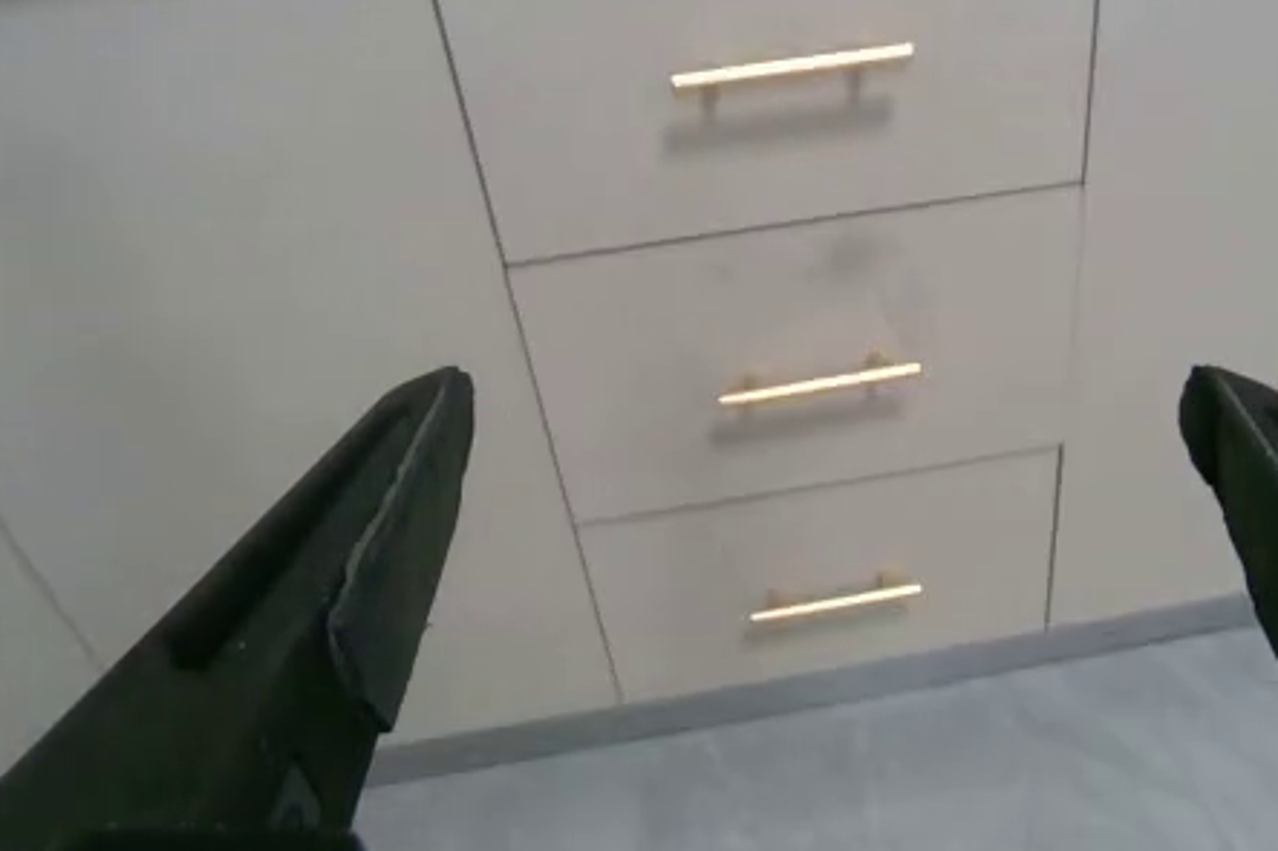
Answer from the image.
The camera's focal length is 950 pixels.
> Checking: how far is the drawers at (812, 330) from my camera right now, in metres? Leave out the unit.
0.684
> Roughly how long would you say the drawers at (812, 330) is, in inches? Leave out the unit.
15.4
